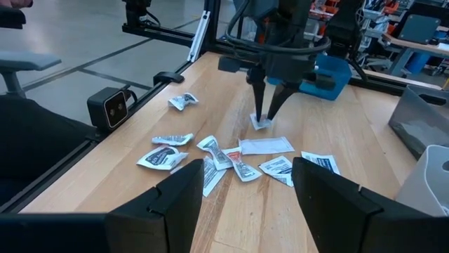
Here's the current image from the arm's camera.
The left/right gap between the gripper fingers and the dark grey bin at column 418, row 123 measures 32.2 centimeters right.
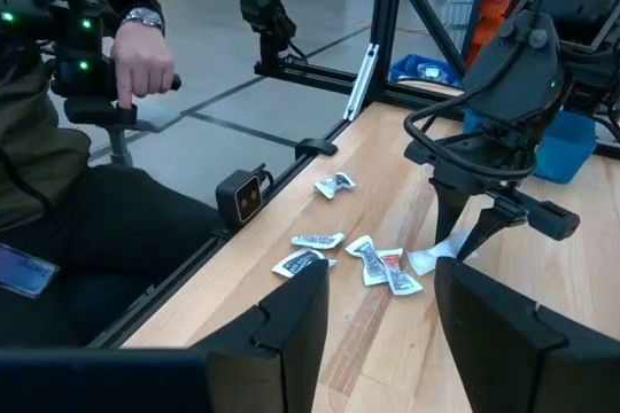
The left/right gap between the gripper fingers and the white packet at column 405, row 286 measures 4.8 centimeters right.
